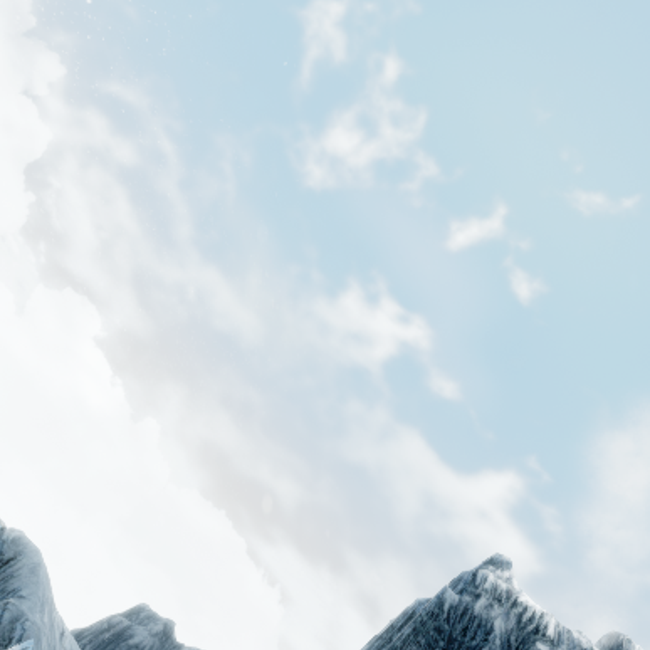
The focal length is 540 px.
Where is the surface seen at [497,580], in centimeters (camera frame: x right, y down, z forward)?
(785, 1133, 2486)

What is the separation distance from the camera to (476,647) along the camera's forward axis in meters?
21.1

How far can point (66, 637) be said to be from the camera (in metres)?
9.61

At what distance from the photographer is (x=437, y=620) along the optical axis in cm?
2179

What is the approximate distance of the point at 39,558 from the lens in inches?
339

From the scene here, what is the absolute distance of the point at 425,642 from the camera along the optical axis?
68.8ft

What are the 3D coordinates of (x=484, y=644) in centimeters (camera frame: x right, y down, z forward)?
(612, 1199, 2119)

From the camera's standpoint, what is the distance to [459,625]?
21.9m

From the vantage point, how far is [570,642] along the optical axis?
22.7m

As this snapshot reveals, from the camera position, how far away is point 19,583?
7.79 meters

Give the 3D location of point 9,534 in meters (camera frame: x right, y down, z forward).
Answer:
(-4.78, 3.14, 8.56)

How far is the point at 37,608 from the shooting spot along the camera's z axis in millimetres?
7663
